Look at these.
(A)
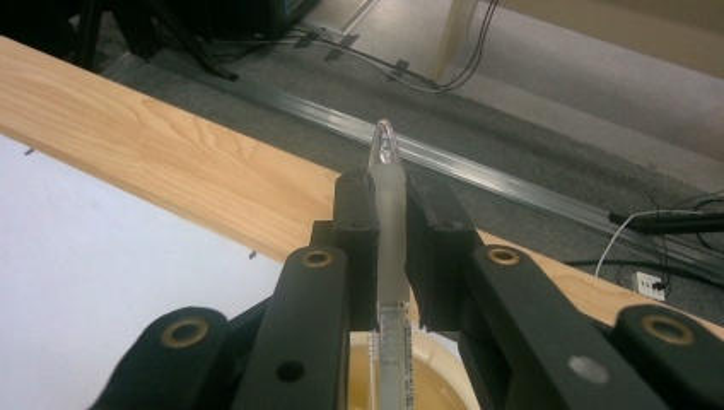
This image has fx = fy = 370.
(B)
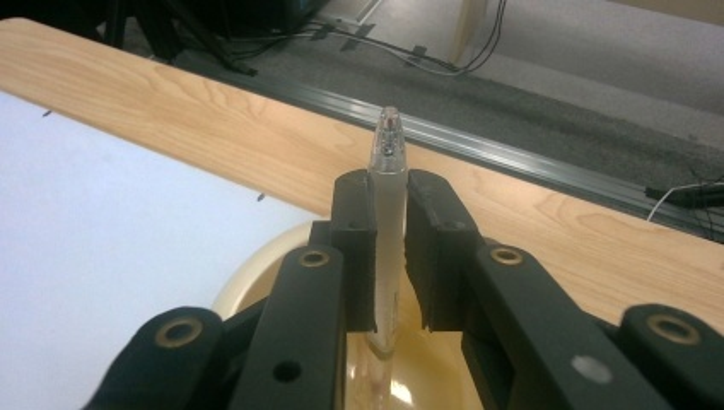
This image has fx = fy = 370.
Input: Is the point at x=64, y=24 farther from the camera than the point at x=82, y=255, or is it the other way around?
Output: the point at x=64, y=24
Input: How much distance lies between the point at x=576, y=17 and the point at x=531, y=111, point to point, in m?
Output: about 0.675 m
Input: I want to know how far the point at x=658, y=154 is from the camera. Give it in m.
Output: about 1.148 m
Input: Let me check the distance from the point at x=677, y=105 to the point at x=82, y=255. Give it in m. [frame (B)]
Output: about 1.689 m
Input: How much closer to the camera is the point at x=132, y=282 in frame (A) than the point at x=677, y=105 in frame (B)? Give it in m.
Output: 1.042 m
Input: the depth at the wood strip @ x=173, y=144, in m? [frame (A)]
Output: about 0.327 m
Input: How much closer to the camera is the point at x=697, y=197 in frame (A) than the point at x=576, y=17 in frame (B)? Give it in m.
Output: 0.359 m
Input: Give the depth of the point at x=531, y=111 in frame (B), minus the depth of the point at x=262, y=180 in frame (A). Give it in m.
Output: 0.932 m
